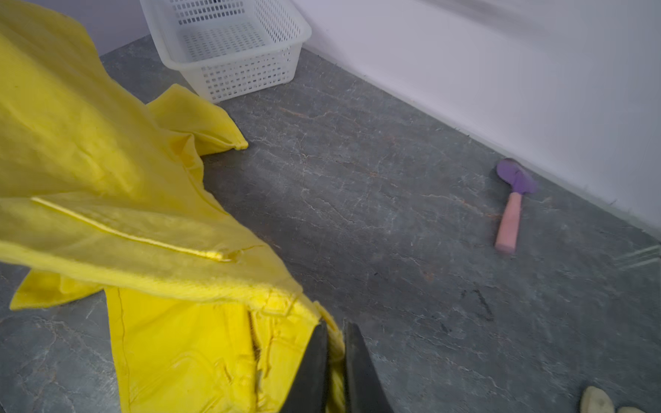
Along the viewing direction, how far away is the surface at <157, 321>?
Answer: 0.274 meters.
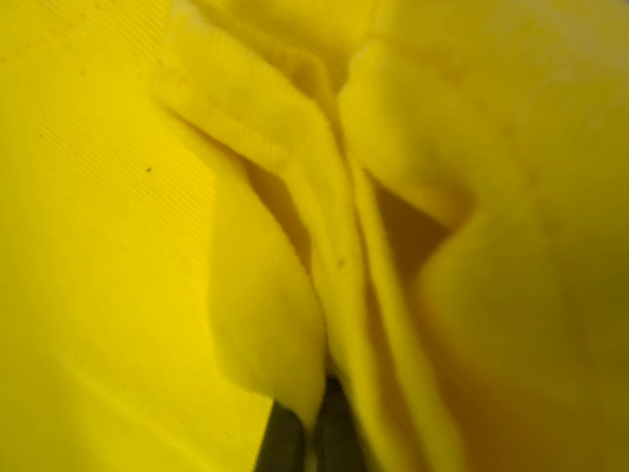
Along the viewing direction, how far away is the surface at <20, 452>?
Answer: 0.119 meters.
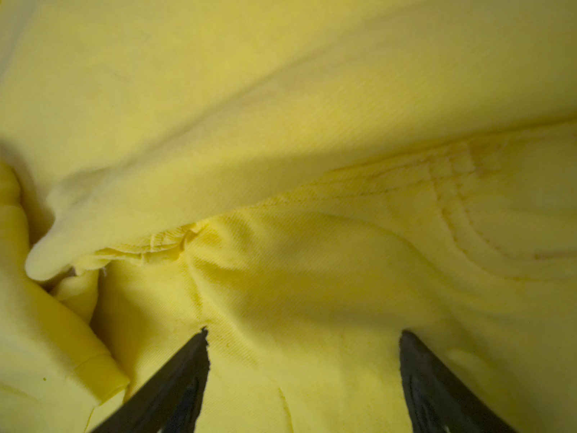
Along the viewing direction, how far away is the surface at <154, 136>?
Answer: 0.135 meters.
